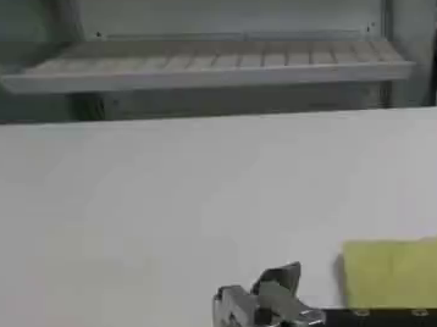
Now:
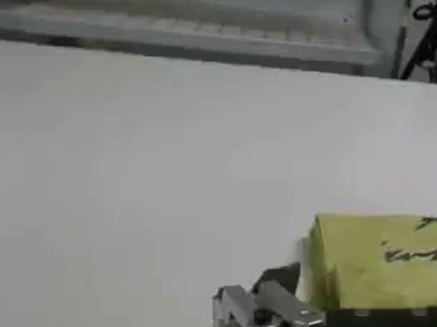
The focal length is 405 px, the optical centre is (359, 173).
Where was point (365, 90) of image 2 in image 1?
[418, 128]
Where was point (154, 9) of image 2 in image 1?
[168, 47]
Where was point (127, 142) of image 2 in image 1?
[145, 264]
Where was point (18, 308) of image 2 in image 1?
out of view
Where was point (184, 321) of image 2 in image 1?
out of view
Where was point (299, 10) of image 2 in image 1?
[318, 25]
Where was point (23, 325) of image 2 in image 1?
out of view
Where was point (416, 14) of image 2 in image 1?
out of view
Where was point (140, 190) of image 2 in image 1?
out of view
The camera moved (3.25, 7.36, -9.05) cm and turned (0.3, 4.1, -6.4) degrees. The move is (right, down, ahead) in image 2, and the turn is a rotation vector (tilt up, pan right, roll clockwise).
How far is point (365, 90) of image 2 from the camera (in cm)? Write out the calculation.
Same point in image 1: (418, 128)
Lens distortion: small
Corrected for the turn = (418, 128) rotated by (-0.3, -4.1, 6.4) degrees = (393, 136)
Parallax in y = 136 - 90 = 46 px
Pixels from centre = 136 - 173 = -37 px
Depth = (focal length * move down - pixels from centre * move ahead) / parallax = (405 * 7.36 - (-37) * (-9.05)) / 46 = (2980.8 - 334.85) / 46 = 2645.95 / 46 = 57.5 cm
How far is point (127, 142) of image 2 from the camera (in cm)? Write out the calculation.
Same point in image 1: (145, 264)
Lens distortion: small
Corrected for the turn = (145, 264) rotated by (-0.3, -4.1, 6.4) degrees = (97, 243)
Parallax in y = 243 - 142 = 101 px
Pixels from centre = 243 - 173 = 70 px
Depth = (focal length * move down - pixels from centre * move ahead) / parallax = (405 * 7.36 - 70 * (-9.05)) / 101 = (2980.8 - (-633.5)) / 101 = 3614.3 / 101 = 35.8 cm
